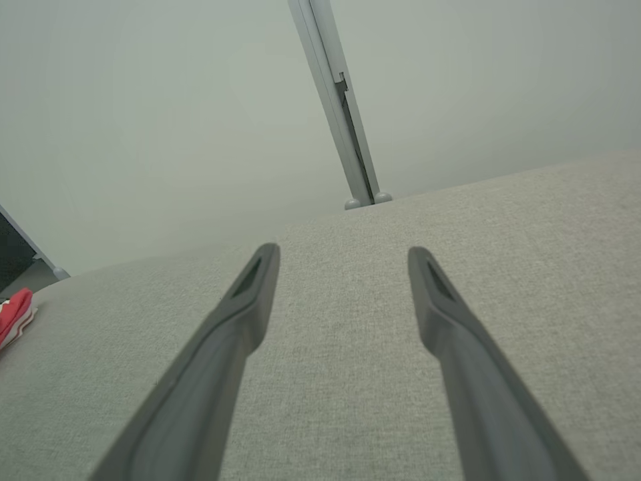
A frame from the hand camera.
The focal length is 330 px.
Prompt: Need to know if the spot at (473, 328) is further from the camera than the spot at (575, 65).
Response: no

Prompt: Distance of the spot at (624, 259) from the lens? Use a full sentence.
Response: The distance from the camera to the spot at (624, 259) is 0.215 m.

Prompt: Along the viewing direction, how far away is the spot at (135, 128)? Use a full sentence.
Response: The spot at (135, 128) sits 0.735 m from the camera.

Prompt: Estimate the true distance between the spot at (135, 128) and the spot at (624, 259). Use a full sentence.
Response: The segment joining the spot at (135, 128) and the spot at (624, 259) has a length of 0.852 m.

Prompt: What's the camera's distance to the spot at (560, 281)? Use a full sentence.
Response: The camera's distance to the spot at (560, 281) comes out to 0.219 m.

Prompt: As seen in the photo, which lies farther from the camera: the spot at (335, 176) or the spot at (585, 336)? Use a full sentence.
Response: Checking the spot at (335, 176) against the spot at (585, 336), the farther from the camera turns out to be the spot at (335, 176).

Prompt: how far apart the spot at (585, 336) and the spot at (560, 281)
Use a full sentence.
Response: The estimated distance from the spot at (560, 281) to the spot at (585, 336) is 0.048 m.

